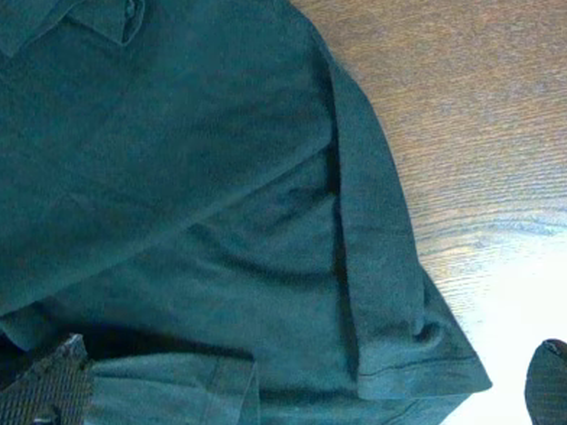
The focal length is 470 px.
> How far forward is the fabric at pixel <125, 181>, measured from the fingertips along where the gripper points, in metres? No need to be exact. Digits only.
0.22
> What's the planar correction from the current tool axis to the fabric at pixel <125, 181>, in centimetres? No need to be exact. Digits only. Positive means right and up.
-13, -6
